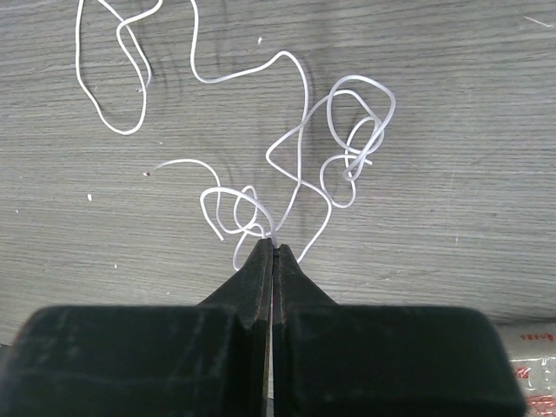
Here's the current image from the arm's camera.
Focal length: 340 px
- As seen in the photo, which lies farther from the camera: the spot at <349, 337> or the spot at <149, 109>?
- the spot at <149, 109>
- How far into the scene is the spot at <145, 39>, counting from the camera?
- approximately 20 cm
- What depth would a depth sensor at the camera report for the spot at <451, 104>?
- approximately 17 cm
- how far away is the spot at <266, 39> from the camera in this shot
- approximately 18 cm
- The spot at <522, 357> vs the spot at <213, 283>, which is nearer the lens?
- the spot at <522, 357>
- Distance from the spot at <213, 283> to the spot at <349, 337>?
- approximately 24 cm
